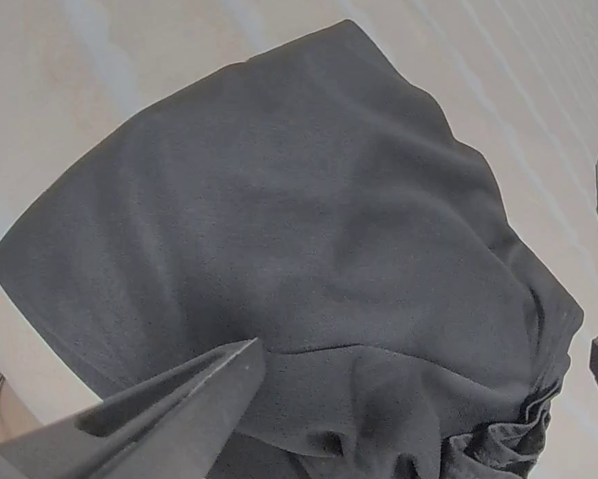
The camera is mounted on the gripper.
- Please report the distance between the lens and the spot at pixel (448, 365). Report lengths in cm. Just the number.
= 18.7
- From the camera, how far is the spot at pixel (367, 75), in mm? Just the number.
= 192
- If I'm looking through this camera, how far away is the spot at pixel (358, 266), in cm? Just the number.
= 17.5
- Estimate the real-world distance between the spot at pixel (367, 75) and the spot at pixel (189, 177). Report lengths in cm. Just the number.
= 11.6
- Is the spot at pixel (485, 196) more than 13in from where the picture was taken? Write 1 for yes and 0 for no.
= 0
